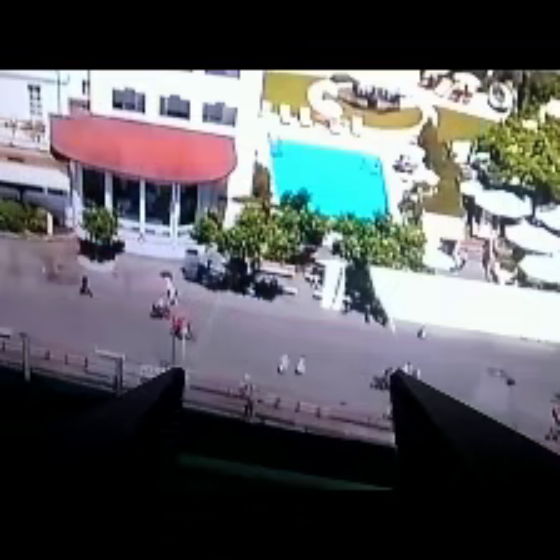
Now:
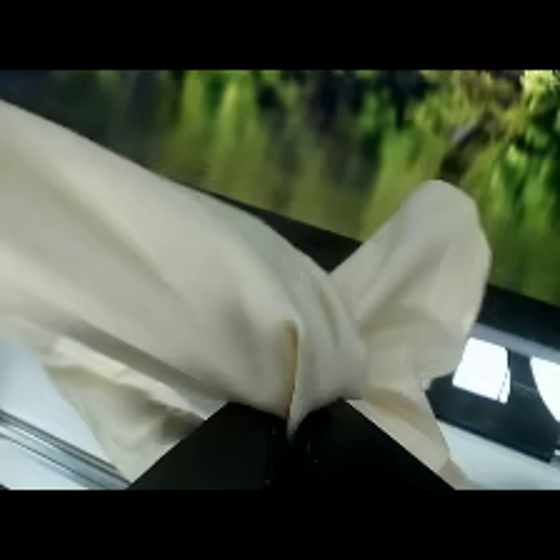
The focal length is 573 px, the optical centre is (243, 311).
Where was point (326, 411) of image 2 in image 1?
on the gripper
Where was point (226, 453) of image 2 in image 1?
on the gripper
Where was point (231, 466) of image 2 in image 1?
on the gripper
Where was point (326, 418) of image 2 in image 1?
on the gripper
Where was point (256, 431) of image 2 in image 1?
on the gripper
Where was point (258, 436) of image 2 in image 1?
on the gripper
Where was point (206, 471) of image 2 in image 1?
on the gripper
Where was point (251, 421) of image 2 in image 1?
on the gripper
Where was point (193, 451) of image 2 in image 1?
on the gripper
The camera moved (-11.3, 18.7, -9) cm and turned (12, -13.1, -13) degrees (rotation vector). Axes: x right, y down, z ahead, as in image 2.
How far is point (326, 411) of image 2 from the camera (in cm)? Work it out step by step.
Match in image 1: it moves with the camera, so can't triangulate
Depth: about 14.1 cm
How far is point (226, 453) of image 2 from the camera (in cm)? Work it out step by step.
Match in image 1: it moves with the camera, so can't triangulate
Depth: about 11.6 cm
